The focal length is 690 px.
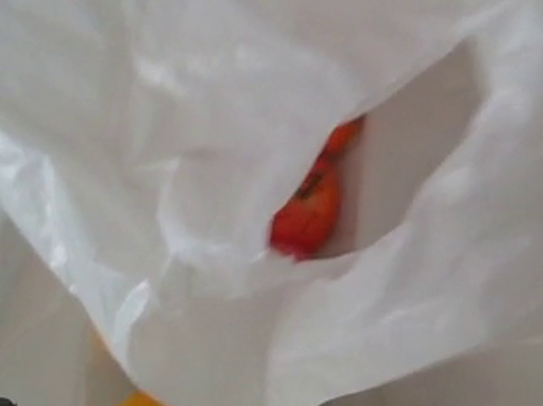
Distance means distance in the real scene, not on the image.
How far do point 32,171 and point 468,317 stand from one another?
11.4cm

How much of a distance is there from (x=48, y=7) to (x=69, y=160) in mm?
40

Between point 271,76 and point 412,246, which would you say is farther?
point 271,76

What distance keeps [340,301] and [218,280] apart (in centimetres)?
3.2

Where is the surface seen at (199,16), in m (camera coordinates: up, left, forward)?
(0.049, 0.019, 0.187)

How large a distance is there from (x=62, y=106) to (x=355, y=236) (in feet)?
0.64

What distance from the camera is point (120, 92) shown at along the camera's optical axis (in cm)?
18.8

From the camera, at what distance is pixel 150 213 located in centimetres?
18.3

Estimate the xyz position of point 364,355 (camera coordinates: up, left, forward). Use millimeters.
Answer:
(-38, -23, 172)

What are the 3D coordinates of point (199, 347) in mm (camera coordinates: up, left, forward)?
(-37, 18, 181)

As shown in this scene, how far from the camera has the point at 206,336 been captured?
181 millimetres

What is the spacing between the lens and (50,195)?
0.585ft

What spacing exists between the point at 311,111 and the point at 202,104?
0.03m

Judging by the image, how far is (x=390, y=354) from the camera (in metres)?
0.17

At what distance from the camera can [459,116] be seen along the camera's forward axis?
1.090ft

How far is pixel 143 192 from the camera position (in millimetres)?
185

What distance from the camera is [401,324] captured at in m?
0.17

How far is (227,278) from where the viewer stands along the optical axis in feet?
0.59
